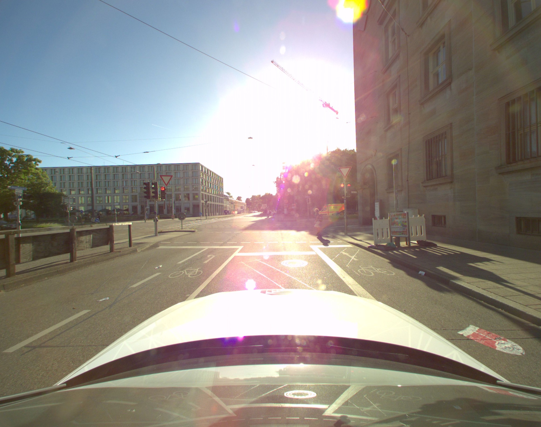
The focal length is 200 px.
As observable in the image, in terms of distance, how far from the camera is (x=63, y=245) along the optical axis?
591cm

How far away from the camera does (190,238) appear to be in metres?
12.1

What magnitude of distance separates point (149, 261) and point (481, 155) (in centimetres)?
1213

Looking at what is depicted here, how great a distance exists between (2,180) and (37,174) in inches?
333

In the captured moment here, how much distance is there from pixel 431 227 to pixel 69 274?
45.3 ft

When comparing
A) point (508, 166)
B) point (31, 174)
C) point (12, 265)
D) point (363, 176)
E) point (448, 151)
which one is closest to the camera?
point (12, 265)

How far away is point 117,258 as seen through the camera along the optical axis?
6.99 metres

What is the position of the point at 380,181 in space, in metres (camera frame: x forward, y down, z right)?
(14.42, -2.18, 7.55)

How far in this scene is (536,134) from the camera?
19.4ft

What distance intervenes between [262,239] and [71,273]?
7.60 metres

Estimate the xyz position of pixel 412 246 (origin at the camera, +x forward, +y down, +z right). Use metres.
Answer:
(7.37, 1.22, 5.01)

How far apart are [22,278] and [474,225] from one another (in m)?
13.6

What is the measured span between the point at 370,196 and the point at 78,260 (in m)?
18.6

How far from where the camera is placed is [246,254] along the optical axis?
293 inches

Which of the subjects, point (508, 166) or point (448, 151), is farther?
point (448, 151)

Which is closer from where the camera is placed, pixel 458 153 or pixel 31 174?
pixel 458 153

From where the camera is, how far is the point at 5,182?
3947 cm

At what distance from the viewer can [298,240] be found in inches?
432

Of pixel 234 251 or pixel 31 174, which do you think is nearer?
pixel 234 251

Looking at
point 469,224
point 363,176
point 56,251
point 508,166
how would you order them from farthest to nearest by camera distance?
point 363,176 → point 469,224 → point 508,166 → point 56,251

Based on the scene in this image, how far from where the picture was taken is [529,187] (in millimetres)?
5928

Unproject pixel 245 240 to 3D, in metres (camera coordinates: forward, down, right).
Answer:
(11.22, 1.53, -1.61)

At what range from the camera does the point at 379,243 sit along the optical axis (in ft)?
25.2
